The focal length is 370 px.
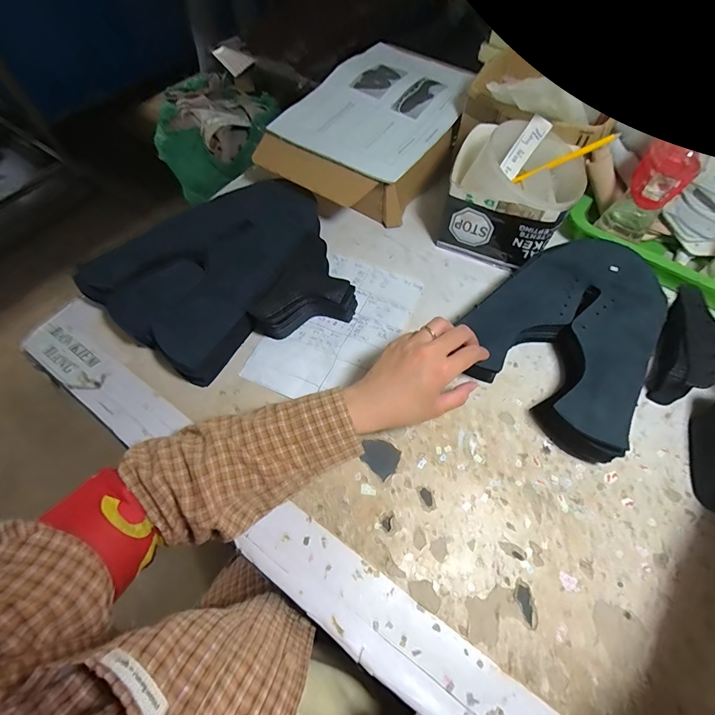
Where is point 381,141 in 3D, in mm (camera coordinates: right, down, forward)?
(33, -297, 509)

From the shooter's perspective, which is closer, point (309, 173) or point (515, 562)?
point (515, 562)

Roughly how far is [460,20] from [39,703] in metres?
1.43

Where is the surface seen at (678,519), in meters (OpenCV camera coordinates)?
(0.299, 0.151, 0.346)

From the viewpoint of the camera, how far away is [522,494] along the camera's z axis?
0.36 m

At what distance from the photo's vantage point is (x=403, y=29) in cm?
108.0

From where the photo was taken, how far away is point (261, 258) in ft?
1.47

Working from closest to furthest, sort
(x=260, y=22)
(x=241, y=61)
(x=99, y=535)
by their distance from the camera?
(x=99, y=535) < (x=241, y=61) < (x=260, y=22)

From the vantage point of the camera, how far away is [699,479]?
35.9 cm

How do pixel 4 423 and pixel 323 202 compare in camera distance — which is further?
pixel 4 423

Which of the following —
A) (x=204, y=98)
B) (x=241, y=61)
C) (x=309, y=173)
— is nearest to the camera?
(x=309, y=173)

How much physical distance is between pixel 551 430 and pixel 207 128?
1114mm

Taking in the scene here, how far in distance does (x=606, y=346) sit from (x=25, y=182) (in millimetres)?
2558

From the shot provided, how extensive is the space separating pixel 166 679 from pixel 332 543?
0.17 meters

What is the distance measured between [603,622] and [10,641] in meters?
0.41

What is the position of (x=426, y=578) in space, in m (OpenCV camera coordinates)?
(0.060, 0.192, 0.323)

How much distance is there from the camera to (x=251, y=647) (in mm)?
234

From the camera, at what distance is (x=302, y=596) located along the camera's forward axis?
0.32m

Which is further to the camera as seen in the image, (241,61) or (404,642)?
(241,61)

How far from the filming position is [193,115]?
3.367 feet

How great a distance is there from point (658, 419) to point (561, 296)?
16.4cm

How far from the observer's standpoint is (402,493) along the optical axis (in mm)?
358

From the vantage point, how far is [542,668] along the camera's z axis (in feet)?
0.96
